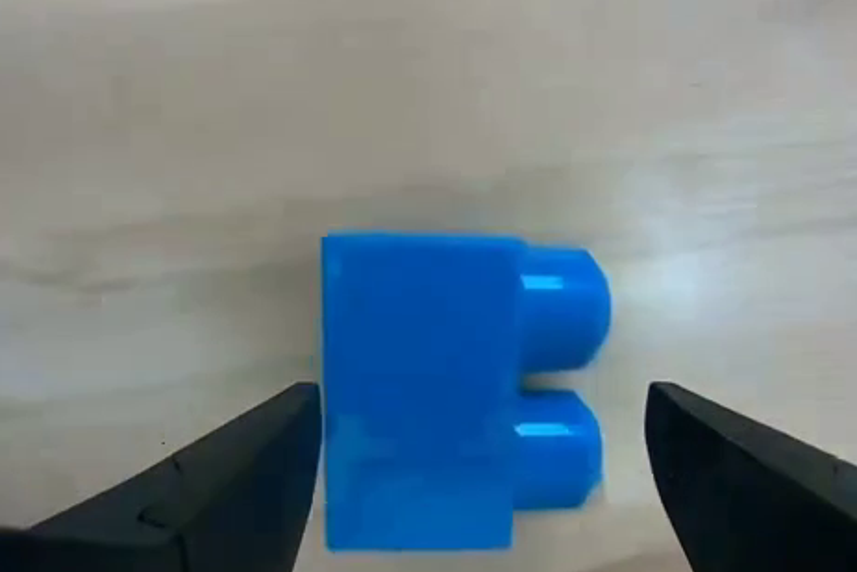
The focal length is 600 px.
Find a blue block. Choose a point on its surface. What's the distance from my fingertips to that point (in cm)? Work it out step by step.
Where the fingertips would meet: pixel (490, 414), depth ≈ 11.0 cm
Blue block: pixel (458, 311), depth ≈ 11.3 cm
Ahead = object depth - fingertip depth = 11.3 - 11.0 = 0.3 cm
Right of the fingertips ≈ -0.6 cm
Down from the fingertips ≈ -1.9 cm
Straight-line distance = √(ahead² + right² + down²) = √(0.3² + (-0.6)² + (-1.9)²) = 2.0 cm
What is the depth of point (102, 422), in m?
0.147
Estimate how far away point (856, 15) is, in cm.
14.0
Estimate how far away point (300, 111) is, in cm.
13.8
